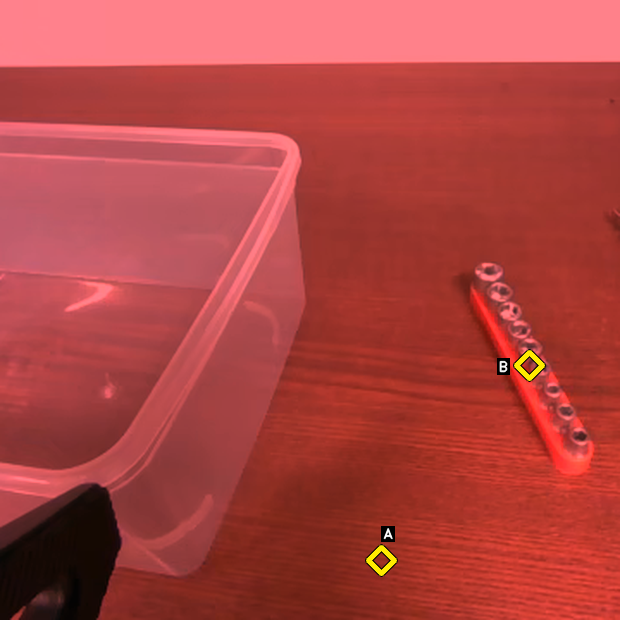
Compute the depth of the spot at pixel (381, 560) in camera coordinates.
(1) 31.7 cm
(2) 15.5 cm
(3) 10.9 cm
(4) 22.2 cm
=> (4) 22.2 cm
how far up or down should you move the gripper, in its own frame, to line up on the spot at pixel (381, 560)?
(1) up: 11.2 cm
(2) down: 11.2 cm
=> (2) down: 11.2 cm
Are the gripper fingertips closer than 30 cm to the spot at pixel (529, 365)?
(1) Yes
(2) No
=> (1) Yes
